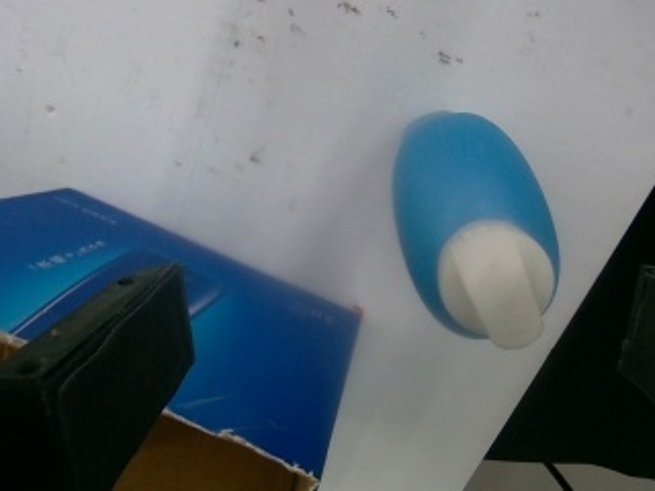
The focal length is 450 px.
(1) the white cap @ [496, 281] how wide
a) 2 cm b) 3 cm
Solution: b
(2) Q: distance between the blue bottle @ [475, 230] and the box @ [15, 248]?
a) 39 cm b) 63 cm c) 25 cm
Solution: c
